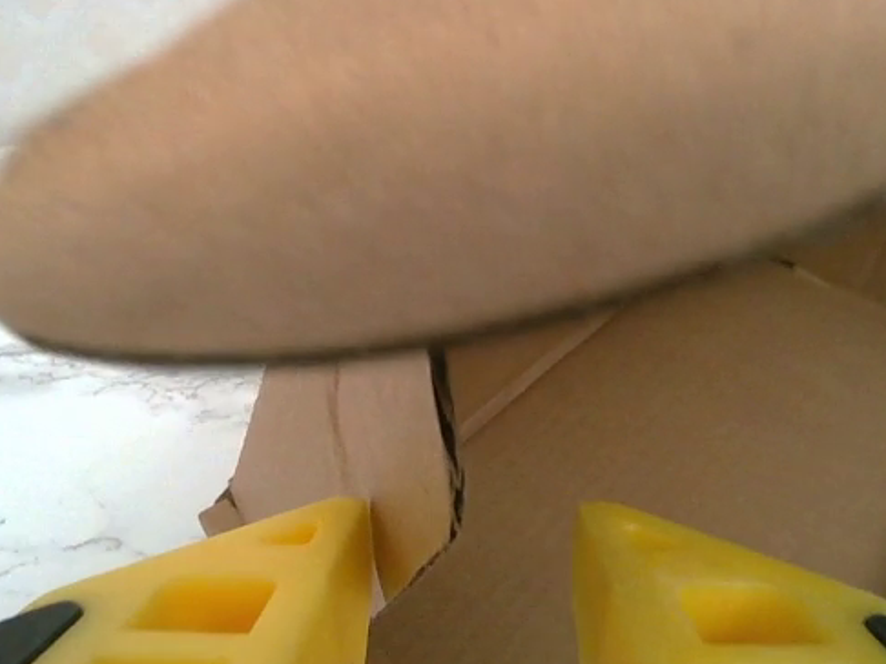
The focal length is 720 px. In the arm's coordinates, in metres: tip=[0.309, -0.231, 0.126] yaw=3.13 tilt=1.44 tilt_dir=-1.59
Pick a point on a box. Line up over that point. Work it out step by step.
Box: at (762, 466)
Where the gripper would land: (475, 538)
Gap right in the picture ~ 0.099 m
Gap up in the picture ~ 0.108 m
Picture right, in the arm's axes = (cos(yaw), sin(yaw)) = (cos(3.13), sin(3.13)) = (-1.000, 0.012)
Picture up, in the arm's axes = (-sin(yaw), cos(yaw)) = (-0.012, -1.000)
Move = gap right * picture right + gap up * picture up = 0.099 * (-1.000, 0.012) + 0.108 * (-0.012, -1.000) = (-0.100, -0.107) m
Goal = tip + move = (0.309, -0.231) + (-0.100, -0.107) = (0.209, -0.338) m
Distance to move = sqrt((-0.100)**2 + (-0.107)**2) = 0.146 m
Already lined up (within 0.02 m)? 0.146 >= 0.02, so no
